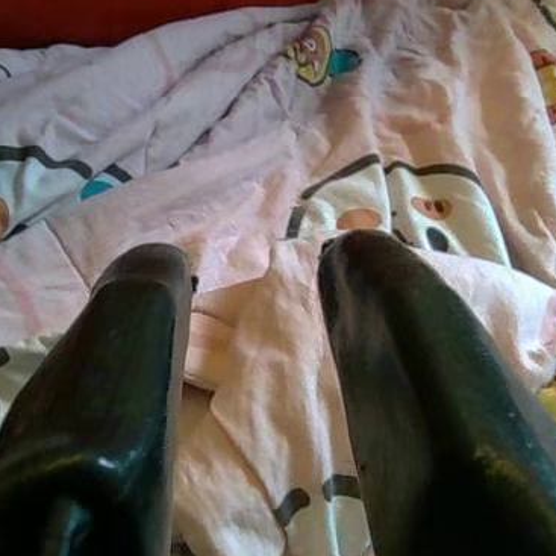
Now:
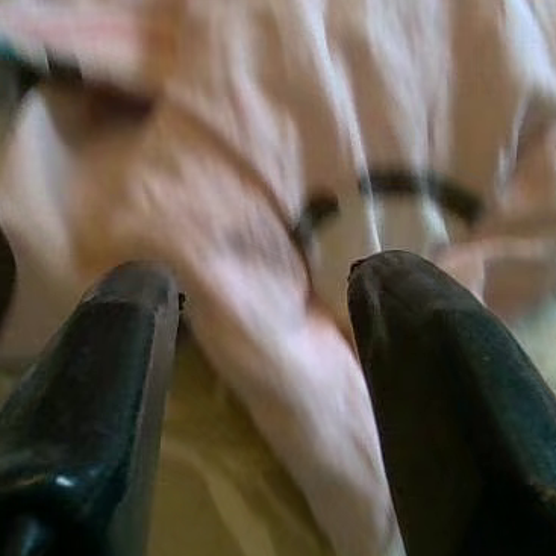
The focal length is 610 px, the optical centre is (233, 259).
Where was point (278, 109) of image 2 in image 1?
[277, 435]
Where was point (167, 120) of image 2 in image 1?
[208, 427]
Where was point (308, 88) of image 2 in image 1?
[299, 424]
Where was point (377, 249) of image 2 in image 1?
[332, 533]
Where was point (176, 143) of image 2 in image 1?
[211, 445]
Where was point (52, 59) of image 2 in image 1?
hidden
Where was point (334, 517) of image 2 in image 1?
out of view
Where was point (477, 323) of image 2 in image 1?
on the gripper
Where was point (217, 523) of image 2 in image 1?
out of view
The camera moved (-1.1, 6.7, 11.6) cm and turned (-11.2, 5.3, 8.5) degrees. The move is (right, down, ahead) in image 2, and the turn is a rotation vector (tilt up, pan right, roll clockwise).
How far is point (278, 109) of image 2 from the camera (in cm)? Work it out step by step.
Same point in image 1: (277, 435)
Lens distortion: small
Corrected for the turn = (277, 435) rotated by (11.2, -5.3, -8.5) degrees = (236, 307)
Disparity in y = 307 - 109 = 198 px
Pixels from centre = 307 - 259 = 48 px
Depth = (focal length · move down - pixels from centre · move ahead) / disparity = (610 · 6.7 - 48 · 11.6) / 198 = (4087 - 556.8) / 198 = 3530.2 / 198 = 17.8 cm
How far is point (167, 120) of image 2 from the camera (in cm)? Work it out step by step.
Same point in image 1: (208, 427)
Lens distortion: small
Corrected for the turn = (208, 427) rotated by (11.2, -5.3, -8.5) degrees = (169, 311)
Disparity in y = 311 - 120 = 191 px
Pixels from centre = 311 - 259 = 52 px
Depth = (focal length · move down - pixels from centre · move ahead) / disparity = (610 · 6.7 - 52 · 11.6) / 191 = (4087 - 603.2) / 191 = 3483.8 / 191 = 18.2 cm
